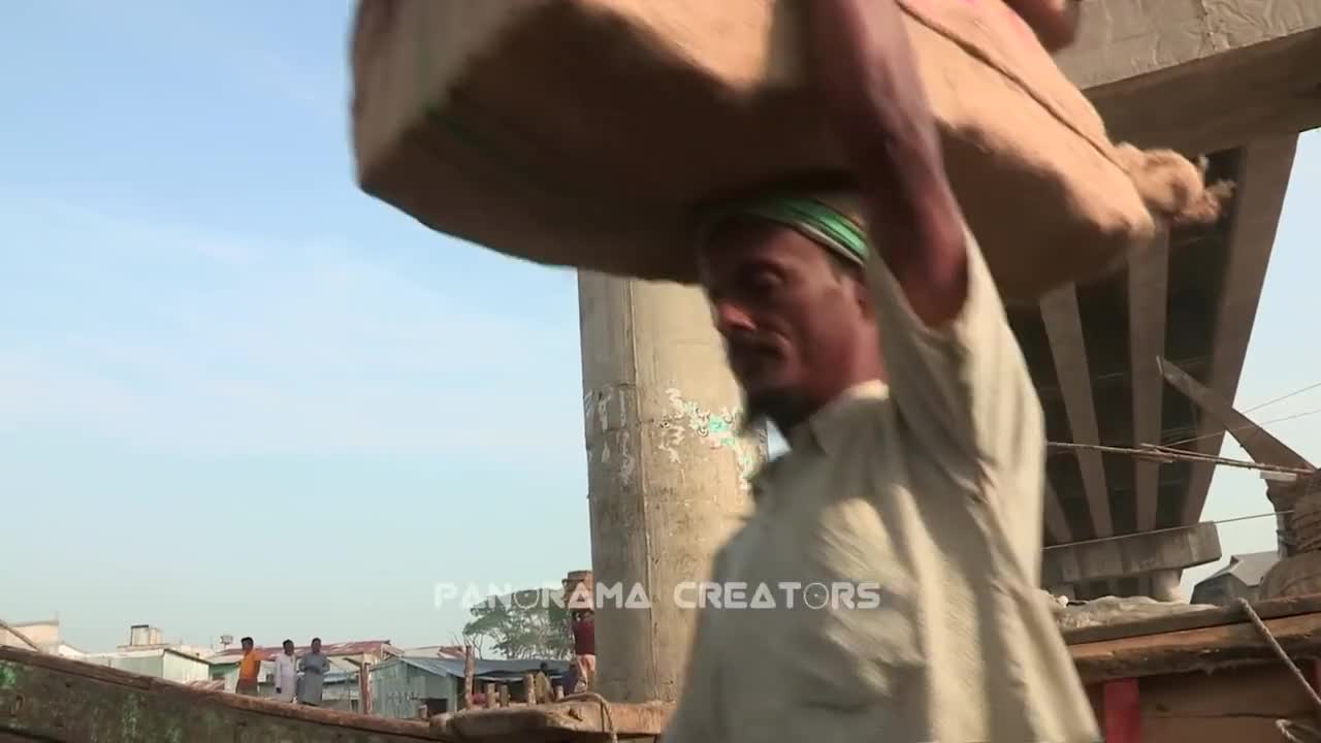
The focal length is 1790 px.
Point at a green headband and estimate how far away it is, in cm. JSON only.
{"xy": [803, 222], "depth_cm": 222.8}
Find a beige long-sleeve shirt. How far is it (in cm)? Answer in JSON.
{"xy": [901, 559], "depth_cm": 214.0}
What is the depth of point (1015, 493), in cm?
214.7
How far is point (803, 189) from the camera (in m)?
2.245
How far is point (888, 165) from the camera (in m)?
2.139
